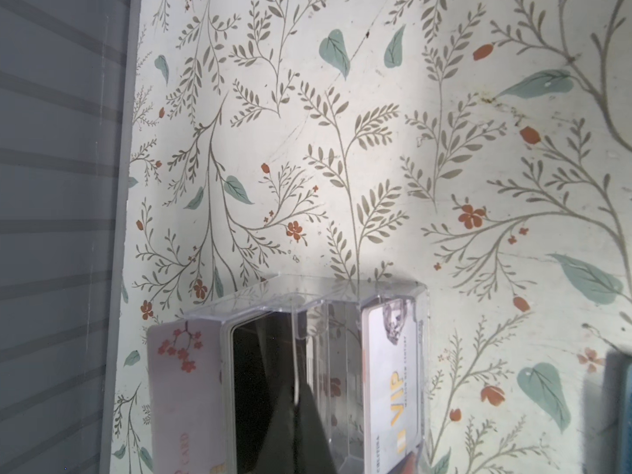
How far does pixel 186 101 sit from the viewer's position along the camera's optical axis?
0.250 m

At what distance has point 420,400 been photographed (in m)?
0.184

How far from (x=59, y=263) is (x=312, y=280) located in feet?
0.880

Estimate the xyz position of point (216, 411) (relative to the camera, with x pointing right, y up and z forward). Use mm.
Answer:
(-48, -78, 139)

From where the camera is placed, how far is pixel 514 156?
0.168 m

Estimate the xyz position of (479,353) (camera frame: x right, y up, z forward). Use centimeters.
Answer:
(9.4, -6.4, 18.0)

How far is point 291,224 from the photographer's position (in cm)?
22.0

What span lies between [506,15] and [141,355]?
15.08 inches

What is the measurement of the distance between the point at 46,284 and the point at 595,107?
0.436 meters

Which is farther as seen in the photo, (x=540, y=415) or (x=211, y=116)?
(x=211, y=116)

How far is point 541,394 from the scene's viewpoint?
17.0 centimetres

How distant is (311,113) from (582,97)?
0.482ft

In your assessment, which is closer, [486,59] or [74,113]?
[486,59]

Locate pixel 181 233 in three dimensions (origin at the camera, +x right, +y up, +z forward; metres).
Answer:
(-0.124, 0.003, 0.262)

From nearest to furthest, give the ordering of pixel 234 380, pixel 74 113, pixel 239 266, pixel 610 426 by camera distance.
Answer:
pixel 234 380 < pixel 610 426 < pixel 239 266 < pixel 74 113

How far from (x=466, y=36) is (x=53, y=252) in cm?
38.2

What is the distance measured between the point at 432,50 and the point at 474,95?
0.036m

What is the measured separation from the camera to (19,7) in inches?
8.66

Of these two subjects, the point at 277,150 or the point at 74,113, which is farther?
the point at 74,113

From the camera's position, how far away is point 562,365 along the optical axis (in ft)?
0.546

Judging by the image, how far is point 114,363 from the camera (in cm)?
32.7

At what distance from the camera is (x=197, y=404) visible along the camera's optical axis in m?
0.135

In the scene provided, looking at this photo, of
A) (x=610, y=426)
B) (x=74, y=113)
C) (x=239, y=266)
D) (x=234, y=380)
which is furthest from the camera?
(x=74, y=113)
